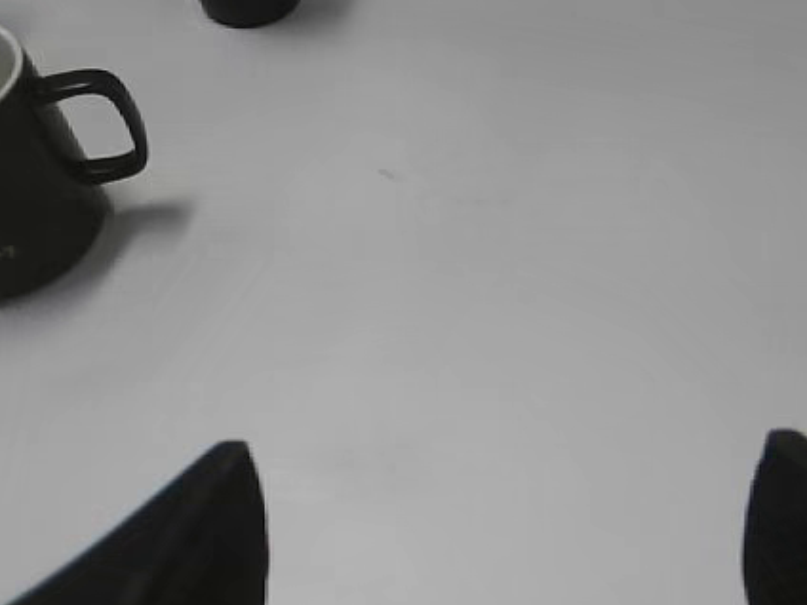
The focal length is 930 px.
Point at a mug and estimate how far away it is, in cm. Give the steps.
Position in the image: (8, 200)
Edges: (28, 58), (28, 292)
Apparent size = 292 - 58 = 234 px
True size ≈ 9.5 cm
Depth = focal length × true size / apparent size = 930 × 9.5 / 234 = 37.8 cm
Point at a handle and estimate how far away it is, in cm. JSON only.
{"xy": [71, 84], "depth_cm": 37.9}
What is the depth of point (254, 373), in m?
0.376
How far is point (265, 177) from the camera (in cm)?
44.8
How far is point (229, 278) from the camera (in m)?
0.407
